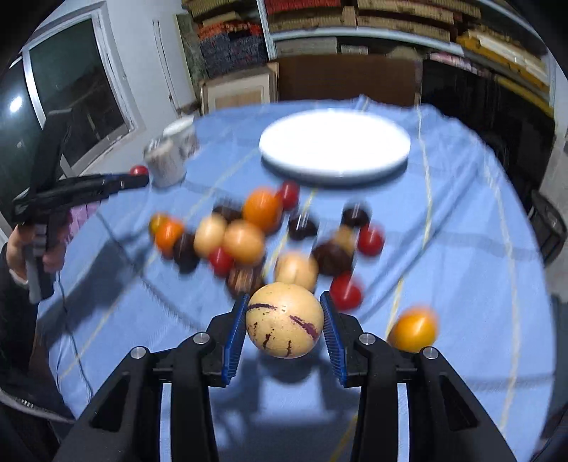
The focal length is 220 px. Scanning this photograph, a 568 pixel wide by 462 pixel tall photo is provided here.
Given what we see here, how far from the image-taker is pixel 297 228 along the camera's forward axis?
22.4 cm

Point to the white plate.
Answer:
(334, 146)

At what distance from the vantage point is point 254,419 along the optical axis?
0.419 ft

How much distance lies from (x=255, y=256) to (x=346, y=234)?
0.293 feet

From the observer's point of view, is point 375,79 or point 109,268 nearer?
point 109,268

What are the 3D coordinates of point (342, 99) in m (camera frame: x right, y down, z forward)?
(0.337, -0.844, 1.068)

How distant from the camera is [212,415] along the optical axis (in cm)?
13.0

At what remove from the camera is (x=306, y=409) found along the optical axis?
12.9cm

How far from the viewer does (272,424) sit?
12.4cm

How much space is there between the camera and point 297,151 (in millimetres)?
352

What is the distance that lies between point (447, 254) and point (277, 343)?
0.21 m

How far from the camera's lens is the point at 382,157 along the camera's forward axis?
306 millimetres

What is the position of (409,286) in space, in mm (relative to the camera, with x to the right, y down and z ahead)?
(117, 42, 180)

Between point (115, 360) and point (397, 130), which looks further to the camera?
point (397, 130)

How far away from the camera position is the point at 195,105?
1365mm

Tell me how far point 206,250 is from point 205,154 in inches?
11.87

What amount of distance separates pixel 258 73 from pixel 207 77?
21.94 inches

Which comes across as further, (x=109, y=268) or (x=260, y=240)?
(x=109, y=268)
